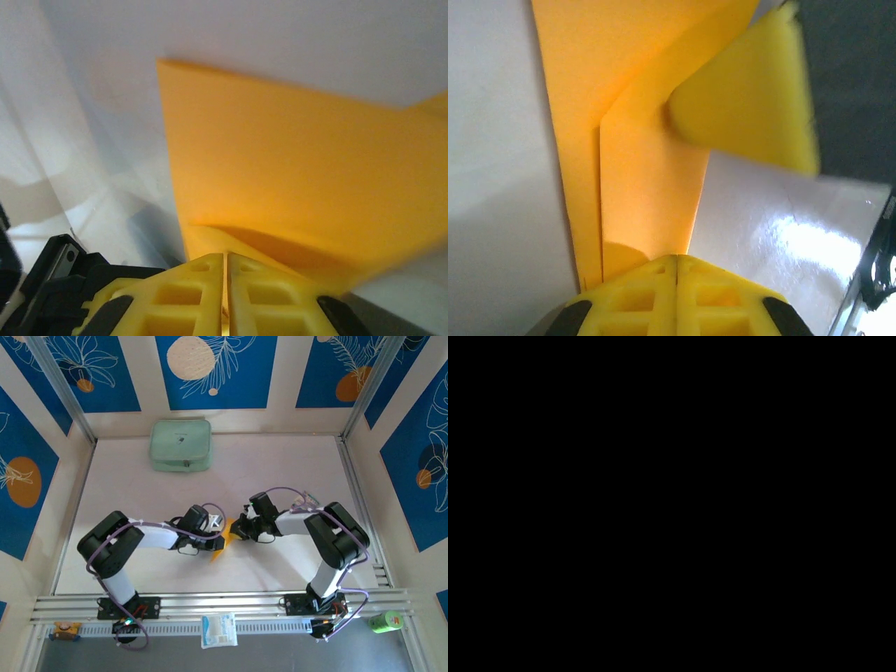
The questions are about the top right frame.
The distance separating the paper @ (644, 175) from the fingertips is 3.6 cm.
